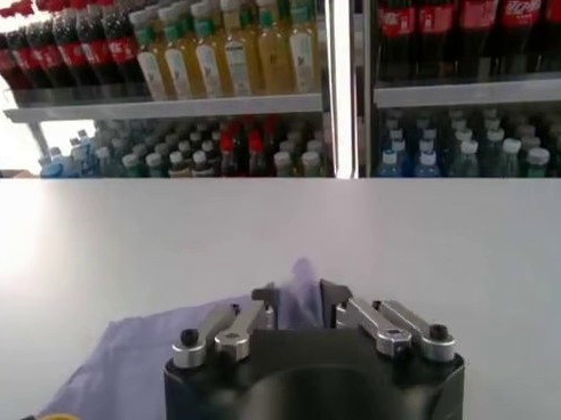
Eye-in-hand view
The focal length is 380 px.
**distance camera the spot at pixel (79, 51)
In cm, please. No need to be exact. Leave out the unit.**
87

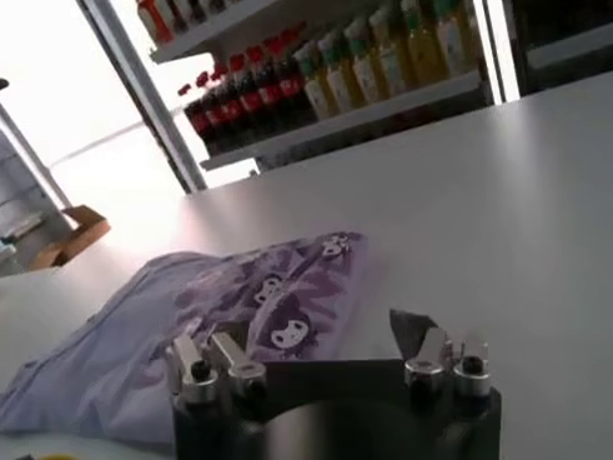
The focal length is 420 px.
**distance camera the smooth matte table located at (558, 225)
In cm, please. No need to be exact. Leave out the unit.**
27

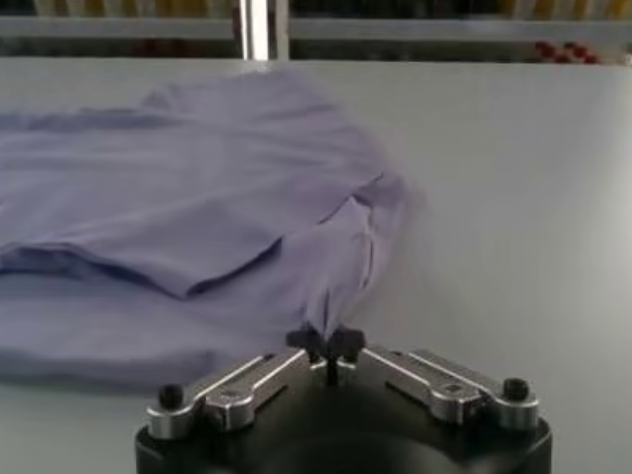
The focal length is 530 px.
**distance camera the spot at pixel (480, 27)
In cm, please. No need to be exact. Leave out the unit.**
103

